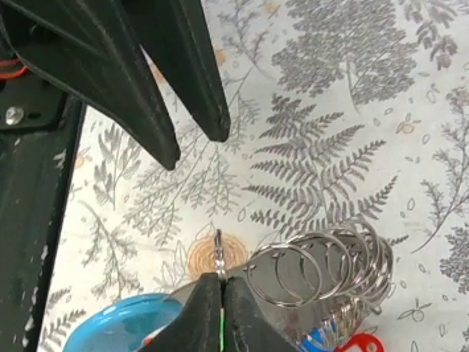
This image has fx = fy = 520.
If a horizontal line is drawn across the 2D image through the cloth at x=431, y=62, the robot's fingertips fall below it.
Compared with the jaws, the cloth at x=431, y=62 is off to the right.
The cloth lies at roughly 15 inches from the camera.
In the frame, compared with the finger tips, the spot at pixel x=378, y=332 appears lower.
